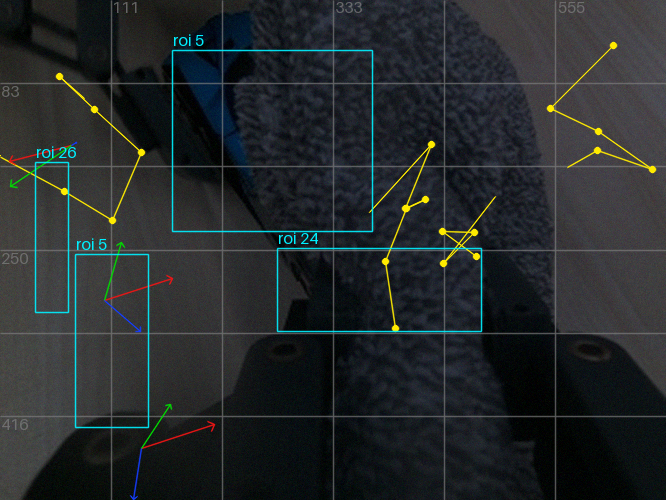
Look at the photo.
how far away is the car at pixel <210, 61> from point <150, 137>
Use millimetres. 39 mm.
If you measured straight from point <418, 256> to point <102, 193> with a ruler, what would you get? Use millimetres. 135 mm.
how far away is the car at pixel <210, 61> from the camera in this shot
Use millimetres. 170 mm.
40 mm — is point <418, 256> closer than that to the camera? No.
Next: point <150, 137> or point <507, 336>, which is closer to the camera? Point <507, 336>.
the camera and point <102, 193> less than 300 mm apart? Yes.
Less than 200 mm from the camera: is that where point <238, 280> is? Yes.
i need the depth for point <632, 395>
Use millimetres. 58 mm.
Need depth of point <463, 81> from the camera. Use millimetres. 96 mm.
